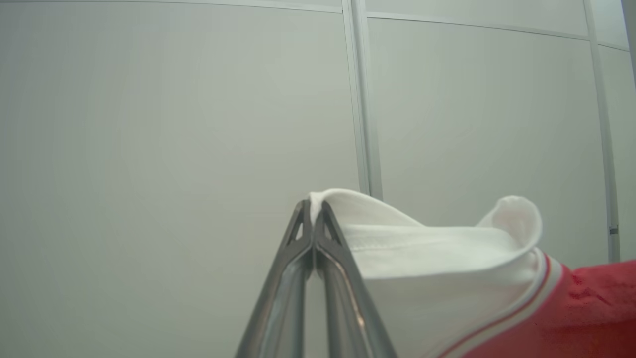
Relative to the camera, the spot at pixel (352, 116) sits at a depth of 70.0 cm.
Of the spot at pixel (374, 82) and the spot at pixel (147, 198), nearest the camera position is the spot at pixel (147, 198).
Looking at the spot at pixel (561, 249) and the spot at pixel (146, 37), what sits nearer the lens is the spot at pixel (146, 37).
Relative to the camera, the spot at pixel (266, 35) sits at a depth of 65.5 cm.
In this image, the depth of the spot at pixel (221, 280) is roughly 60.7 cm.
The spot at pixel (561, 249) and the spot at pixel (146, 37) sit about 146.5 cm from each other.
